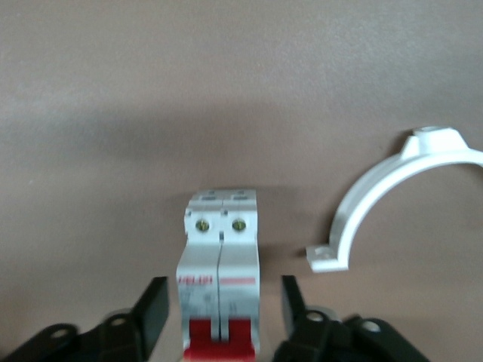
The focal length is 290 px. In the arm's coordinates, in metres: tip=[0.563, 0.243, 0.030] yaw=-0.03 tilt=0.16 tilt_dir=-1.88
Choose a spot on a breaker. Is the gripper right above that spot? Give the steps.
Breaker: at (220, 275)
Where the gripper would land: (224, 288)
Offset right in the image ≈ 0.003 m
Offset up in the image ≈ 0.029 m
Image right, in the arm's axes = (cos(yaw), sin(yaw)) = (cos(-0.03), sin(-0.03)) = (1.000, -0.030)
Image up, in the arm's axes = (-sin(yaw), cos(yaw)) = (0.030, 1.000)
Move = offset right * image right + offset up * image up = 0.003 * (1.000, -0.030) + 0.029 * (0.030, 1.000) = (0.004, 0.029) m
Target = tip + move = (0.563, 0.243) + (0.004, 0.029) = (0.567, 0.272) m
Distance to move = sqrt(0.004^2 + 0.029^2) = 0.029 m
Lined up (within 0.02 m)? 0.029 >= 0.02, so no
